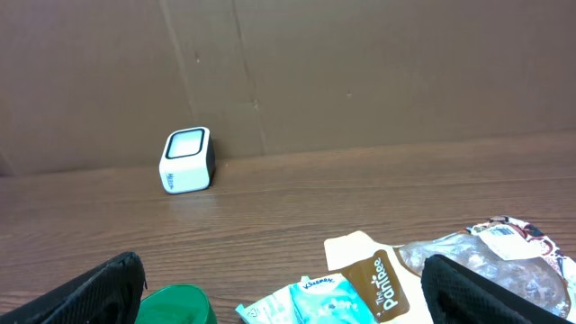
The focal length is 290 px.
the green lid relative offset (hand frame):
81 millimetres left / 115 millimetres down / 78 millimetres forward
